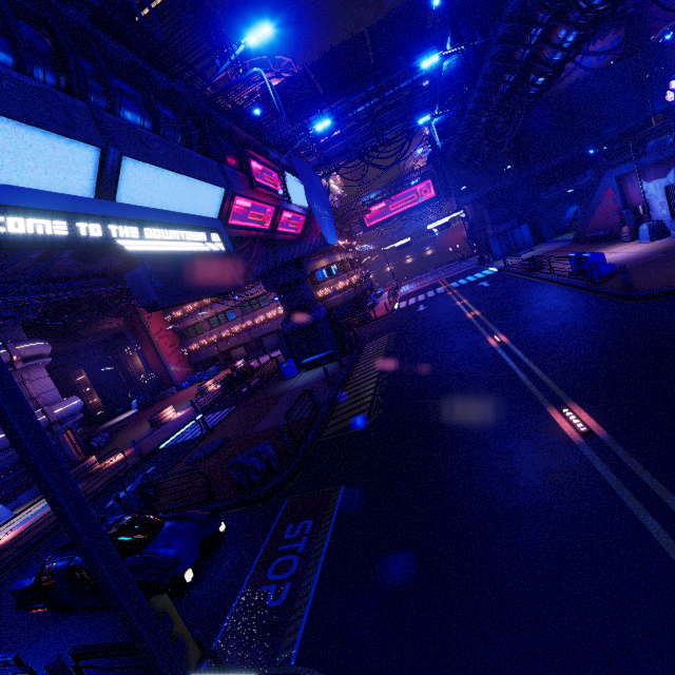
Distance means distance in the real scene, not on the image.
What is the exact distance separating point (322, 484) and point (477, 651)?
5.67 metres

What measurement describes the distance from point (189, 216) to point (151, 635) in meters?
6.34

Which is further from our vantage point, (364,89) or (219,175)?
(364,89)

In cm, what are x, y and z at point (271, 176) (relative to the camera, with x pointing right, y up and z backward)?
(-304, 741, -1555)

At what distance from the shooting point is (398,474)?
8672mm

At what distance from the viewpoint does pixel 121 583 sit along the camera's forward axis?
3.39 metres

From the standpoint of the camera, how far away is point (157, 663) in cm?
348

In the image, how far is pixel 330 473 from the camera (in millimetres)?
10031

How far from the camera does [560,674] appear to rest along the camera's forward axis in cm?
389

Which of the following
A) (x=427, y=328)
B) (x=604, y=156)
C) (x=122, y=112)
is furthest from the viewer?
(x=604, y=156)

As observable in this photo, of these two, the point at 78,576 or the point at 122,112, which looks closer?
the point at 78,576

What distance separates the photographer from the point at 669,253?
16125 mm

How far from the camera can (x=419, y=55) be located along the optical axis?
25.6 m

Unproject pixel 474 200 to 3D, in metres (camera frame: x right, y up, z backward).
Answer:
(15.53, 15.53, -38.38)

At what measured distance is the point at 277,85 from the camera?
77.8 ft

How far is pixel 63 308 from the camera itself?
3050 centimetres

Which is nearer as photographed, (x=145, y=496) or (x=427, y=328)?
(x=145, y=496)

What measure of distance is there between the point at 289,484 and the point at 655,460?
28.4 ft

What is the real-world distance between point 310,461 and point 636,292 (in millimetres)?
14034

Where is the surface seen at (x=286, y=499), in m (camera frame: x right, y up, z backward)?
(-1.46, -4.62, -9.64)

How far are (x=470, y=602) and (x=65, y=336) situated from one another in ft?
133

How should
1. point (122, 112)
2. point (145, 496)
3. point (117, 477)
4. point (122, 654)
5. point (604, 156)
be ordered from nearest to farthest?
point (122, 654), point (122, 112), point (145, 496), point (117, 477), point (604, 156)

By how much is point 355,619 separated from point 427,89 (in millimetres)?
32775
